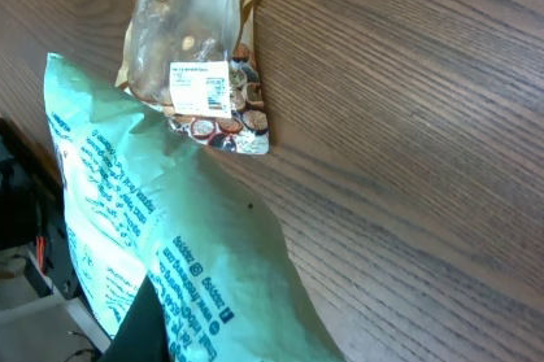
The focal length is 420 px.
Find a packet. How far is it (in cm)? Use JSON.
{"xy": [168, 222], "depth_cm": 8.7}
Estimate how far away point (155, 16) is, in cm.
33.3
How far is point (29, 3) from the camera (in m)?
0.503
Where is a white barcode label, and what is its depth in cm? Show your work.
Position in the image: (200, 83)
Opposite edges: (199, 63), (201, 115)
Size in pixels = sqrt((201 - 199)**2 + (115 - 63)**2) = 52 px
Actual size ~ 3.7 cm
Distance from the camera = focal length * actual size / size in pixels = 420 * 3.7 / 52 = 29.9 cm
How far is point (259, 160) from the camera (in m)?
0.313
